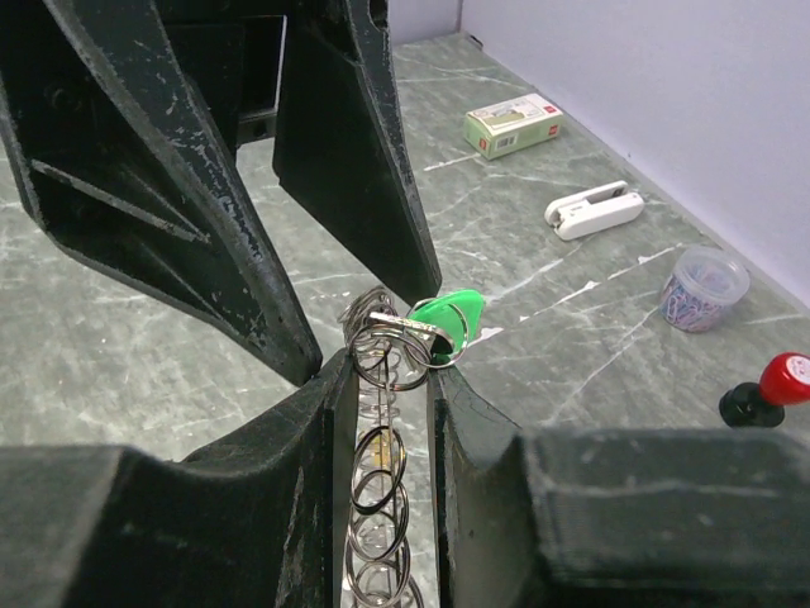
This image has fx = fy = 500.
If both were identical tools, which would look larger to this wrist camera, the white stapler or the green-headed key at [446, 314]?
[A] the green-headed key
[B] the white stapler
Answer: [A]
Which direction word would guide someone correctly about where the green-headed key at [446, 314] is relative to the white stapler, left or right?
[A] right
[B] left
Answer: [B]
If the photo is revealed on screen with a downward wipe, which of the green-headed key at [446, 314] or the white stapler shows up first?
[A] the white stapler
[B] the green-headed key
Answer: [A]
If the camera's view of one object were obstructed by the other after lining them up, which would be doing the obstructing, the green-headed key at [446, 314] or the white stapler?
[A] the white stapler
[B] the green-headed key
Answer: [B]
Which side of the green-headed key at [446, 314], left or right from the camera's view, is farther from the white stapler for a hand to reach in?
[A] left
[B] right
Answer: [A]
